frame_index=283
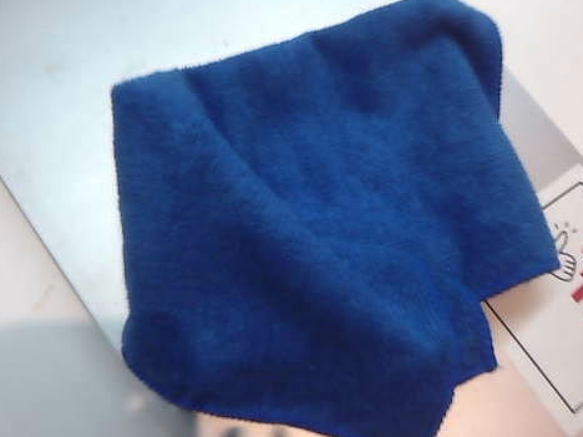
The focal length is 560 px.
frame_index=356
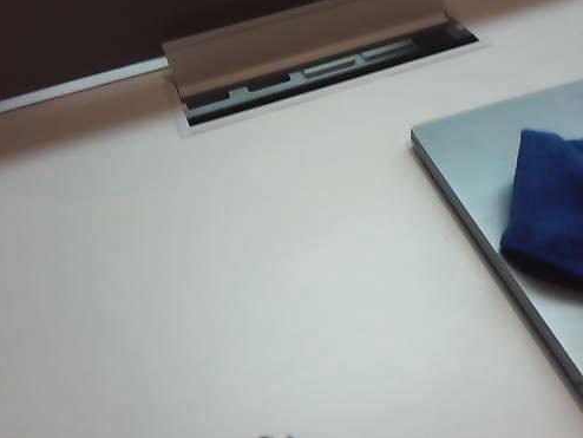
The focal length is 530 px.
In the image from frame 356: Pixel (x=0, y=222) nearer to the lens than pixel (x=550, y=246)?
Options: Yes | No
No
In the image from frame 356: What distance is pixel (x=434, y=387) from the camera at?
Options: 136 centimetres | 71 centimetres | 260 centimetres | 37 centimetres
37 centimetres
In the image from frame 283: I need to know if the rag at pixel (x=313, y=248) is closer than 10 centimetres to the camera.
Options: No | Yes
No
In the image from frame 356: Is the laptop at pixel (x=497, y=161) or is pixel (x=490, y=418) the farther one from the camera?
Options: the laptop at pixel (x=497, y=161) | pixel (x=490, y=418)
the laptop at pixel (x=497, y=161)
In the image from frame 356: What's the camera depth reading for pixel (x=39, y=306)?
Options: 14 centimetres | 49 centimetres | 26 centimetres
49 centimetres
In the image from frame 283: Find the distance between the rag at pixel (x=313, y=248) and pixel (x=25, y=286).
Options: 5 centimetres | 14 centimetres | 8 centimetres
14 centimetres
